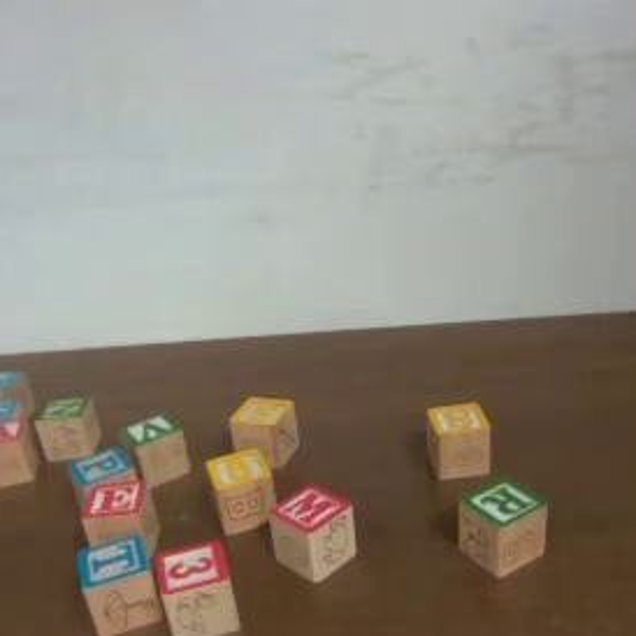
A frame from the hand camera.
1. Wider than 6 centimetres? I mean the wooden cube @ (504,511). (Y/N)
N
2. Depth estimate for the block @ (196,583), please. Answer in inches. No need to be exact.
13 inches
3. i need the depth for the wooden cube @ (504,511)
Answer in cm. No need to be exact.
35 centimetres
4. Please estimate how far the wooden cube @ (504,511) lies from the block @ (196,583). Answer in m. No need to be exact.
0.14 metres
